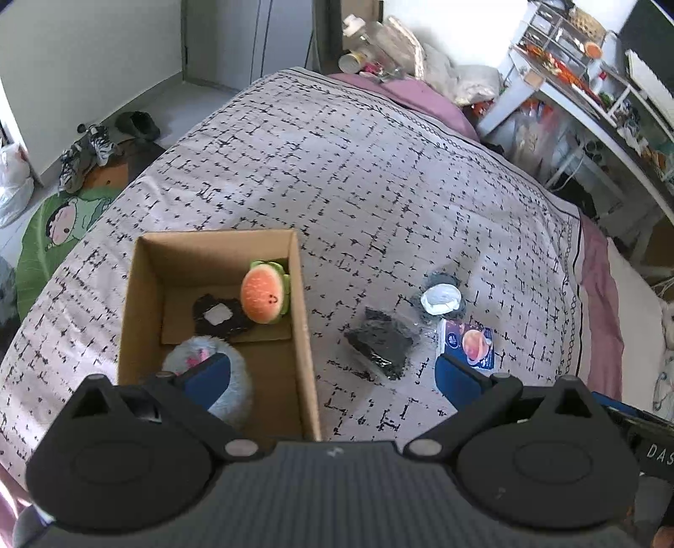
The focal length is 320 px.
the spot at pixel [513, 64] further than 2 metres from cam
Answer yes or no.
No.
